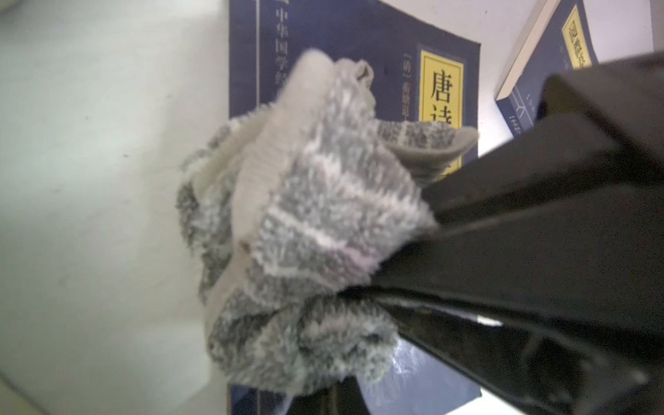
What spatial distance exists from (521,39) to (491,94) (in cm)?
5.2

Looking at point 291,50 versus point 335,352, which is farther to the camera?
point 291,50

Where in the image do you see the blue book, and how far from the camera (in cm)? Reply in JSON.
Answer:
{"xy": [359, 53], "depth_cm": 10.3}

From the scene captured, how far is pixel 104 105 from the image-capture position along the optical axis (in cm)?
6.8

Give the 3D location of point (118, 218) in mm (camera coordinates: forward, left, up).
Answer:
(70, 64, -4)

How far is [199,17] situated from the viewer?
0.254 ft

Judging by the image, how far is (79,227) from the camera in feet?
0.218

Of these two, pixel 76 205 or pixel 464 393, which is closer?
pixel 76 205

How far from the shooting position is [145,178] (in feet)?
0.238

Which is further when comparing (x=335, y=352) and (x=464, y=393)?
(x=464, y=393)

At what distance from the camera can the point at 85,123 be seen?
0.219 ft

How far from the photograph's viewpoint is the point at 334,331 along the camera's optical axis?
6.2 centimetres

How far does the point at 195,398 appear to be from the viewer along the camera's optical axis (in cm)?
8.1

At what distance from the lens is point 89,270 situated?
0.067 meters

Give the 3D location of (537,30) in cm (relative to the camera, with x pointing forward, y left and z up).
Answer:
(16.5, -14.8, 11.6)

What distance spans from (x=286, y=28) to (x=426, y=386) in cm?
16.6

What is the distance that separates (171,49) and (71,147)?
1.57 inches

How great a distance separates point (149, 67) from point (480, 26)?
0.568 ft

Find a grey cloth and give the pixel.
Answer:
(305,222)
